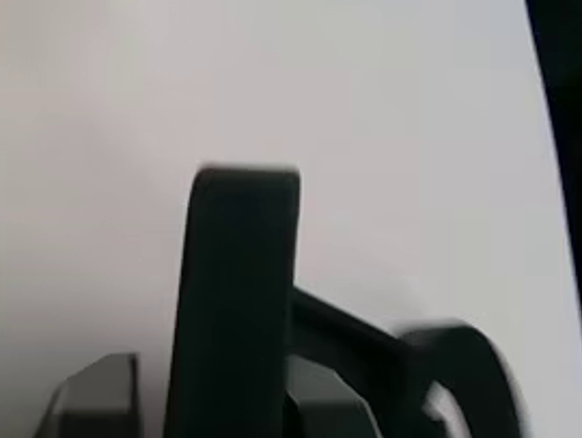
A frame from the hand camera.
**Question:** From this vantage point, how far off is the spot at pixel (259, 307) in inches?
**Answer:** 3.1 inches

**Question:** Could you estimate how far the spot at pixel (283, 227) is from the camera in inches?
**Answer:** 3.3 inches

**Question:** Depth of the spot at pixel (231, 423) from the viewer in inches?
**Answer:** 2.8 inches

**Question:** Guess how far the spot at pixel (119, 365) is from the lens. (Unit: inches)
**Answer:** 3.4 inches

